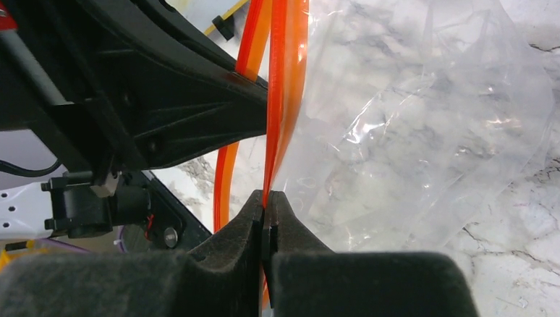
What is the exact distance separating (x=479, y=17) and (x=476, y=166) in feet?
0.426

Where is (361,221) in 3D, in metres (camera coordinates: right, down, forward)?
(0.083, 0.064, 0.319)

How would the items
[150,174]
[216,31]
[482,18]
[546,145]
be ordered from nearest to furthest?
[546,145], [482,18], [216,31], [150,174]

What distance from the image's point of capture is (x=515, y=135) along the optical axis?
250 mm

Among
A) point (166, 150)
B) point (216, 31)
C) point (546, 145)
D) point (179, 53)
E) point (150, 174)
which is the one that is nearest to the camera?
point (179, 53)

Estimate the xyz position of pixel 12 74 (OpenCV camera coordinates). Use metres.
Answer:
(-0.082, -0.026, 0.096)

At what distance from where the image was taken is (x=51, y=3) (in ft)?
0.298

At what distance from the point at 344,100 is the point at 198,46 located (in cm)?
22.4

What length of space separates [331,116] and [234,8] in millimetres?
188

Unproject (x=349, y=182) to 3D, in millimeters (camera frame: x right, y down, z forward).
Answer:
(72, 25, 327)

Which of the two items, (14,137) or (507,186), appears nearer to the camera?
(507,186)

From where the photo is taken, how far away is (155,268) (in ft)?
0.109

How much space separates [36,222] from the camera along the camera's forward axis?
1.205 feet

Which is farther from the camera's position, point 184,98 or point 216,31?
point 216,31

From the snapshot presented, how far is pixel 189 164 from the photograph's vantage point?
468 mm

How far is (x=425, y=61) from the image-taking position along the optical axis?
0.952ft

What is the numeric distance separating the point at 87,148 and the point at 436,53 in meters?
0.288

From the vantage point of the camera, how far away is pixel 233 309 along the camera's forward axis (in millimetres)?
55

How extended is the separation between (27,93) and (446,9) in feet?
1.039

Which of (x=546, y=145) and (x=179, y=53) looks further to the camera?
(x=546, y=145)

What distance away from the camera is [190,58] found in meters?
0.126

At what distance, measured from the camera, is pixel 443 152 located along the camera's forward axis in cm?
27.9

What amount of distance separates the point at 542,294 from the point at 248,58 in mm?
279
